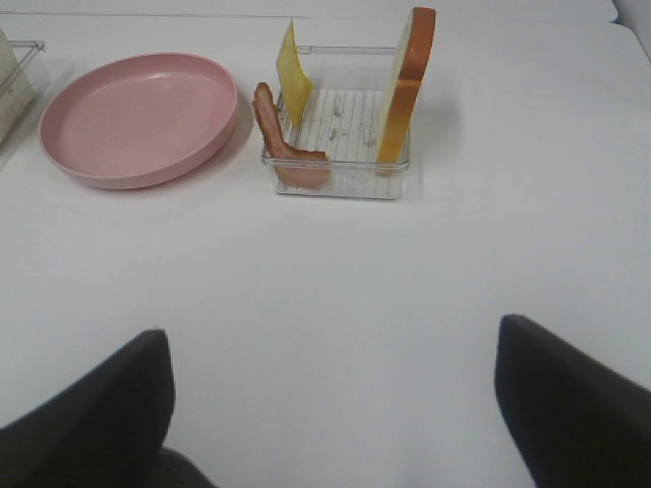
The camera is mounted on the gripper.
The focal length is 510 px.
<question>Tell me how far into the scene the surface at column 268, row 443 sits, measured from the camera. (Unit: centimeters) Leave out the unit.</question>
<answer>34.1</answer>
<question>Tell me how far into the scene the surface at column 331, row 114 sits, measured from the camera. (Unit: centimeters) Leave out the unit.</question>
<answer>56.5</answer>
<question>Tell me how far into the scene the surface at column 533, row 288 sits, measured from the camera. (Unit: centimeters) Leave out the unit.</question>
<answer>40.8</answer>
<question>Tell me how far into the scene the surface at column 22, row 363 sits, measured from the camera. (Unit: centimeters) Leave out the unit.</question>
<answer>38.8</answer>
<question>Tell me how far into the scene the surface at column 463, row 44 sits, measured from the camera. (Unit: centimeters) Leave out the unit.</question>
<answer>64.1</answer>
